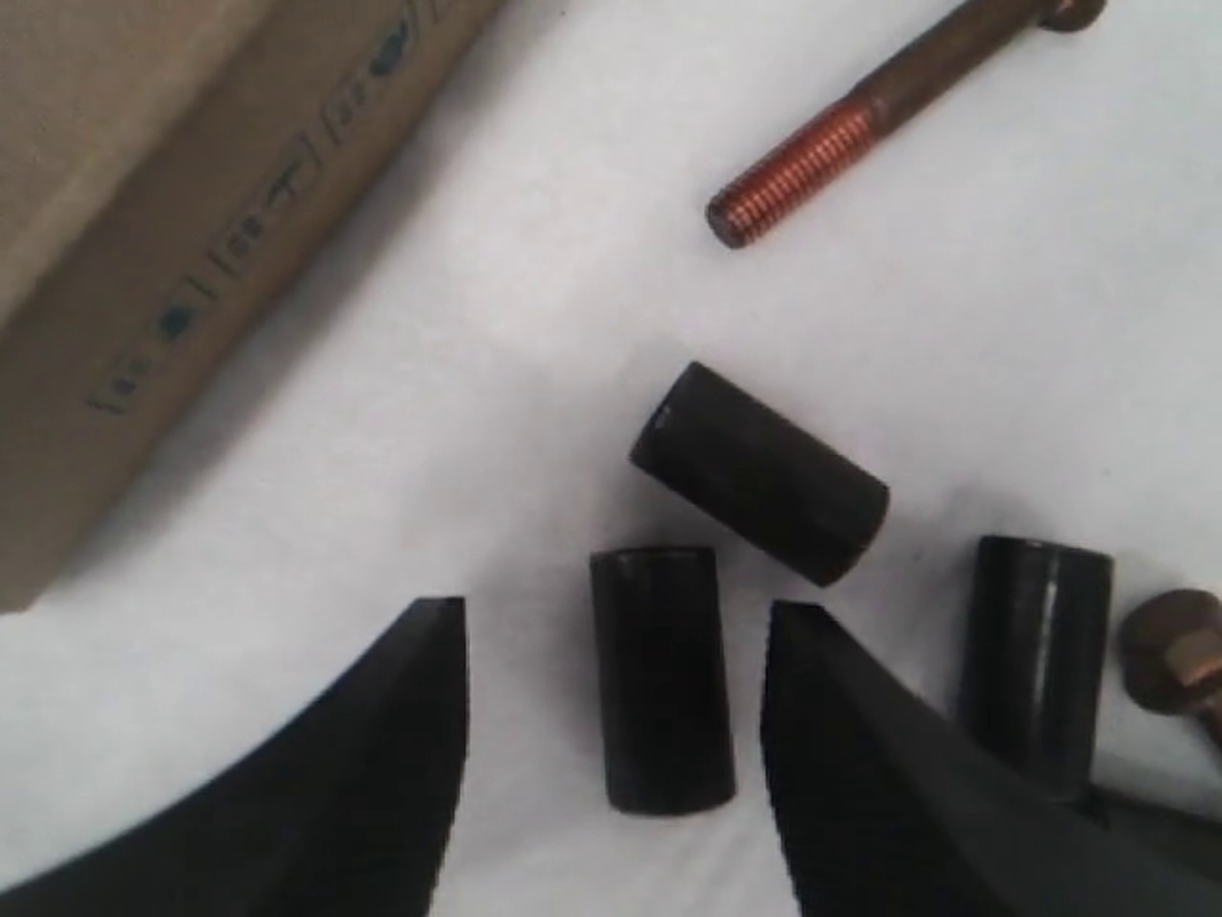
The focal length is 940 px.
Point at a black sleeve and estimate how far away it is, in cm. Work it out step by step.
Position in the image: (663, 679)
Edge pixels: (651, 546), (673, 816)
Span in pixels = sqrt((673 - 651)^2 + (816 - 546)^2) = 271 px
Actual span ≈ 3.4 cm
Depth = focal length * actual span / span in pixels = 940 * 3.4 / 271 = 11.8 cm
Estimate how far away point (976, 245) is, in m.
0.144
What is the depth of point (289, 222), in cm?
12.0
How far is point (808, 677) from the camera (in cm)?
9.8
